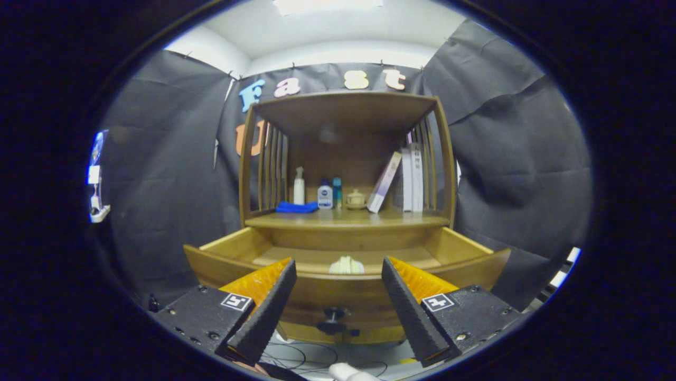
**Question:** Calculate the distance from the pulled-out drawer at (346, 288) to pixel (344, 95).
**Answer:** 0.485 m

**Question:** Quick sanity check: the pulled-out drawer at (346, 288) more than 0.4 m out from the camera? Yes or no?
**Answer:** No

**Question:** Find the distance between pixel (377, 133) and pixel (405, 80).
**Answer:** 0.879 m

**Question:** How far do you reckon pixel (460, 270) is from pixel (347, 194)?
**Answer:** 0.595 m

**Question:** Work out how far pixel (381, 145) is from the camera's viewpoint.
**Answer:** 0.717 m

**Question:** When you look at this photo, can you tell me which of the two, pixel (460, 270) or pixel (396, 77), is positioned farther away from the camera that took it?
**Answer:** Pixel (396, 77)

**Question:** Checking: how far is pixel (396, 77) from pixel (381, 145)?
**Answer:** 0.922 m

